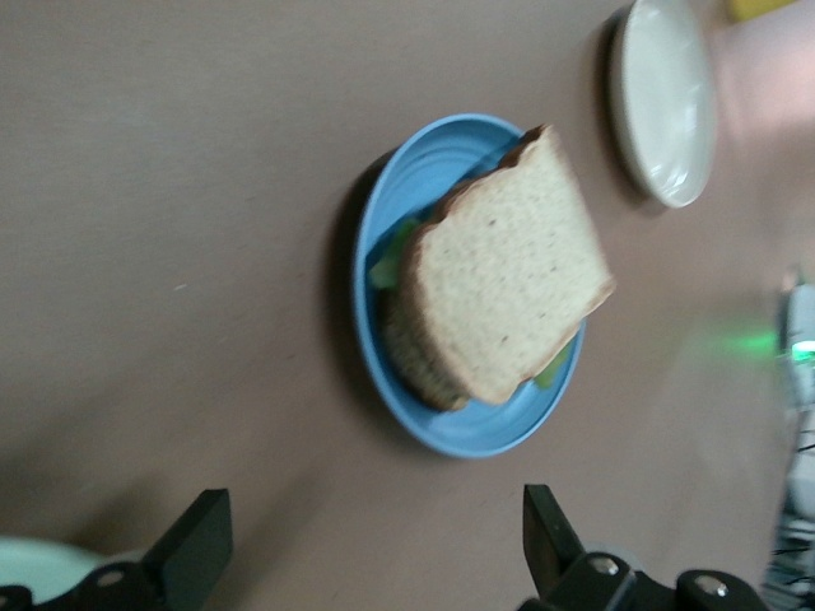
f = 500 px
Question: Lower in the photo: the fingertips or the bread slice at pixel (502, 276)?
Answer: the fingertips

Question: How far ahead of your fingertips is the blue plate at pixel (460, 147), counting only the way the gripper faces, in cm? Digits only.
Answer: 14.7

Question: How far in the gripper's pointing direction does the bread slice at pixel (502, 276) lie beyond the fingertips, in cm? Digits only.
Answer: 10.2

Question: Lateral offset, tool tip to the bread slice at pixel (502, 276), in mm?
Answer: right: 58

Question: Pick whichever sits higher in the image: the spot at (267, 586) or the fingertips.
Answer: the fingertips

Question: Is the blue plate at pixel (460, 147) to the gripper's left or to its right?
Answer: right

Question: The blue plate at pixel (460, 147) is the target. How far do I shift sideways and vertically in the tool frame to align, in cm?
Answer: right: 3.9, up: 14.9

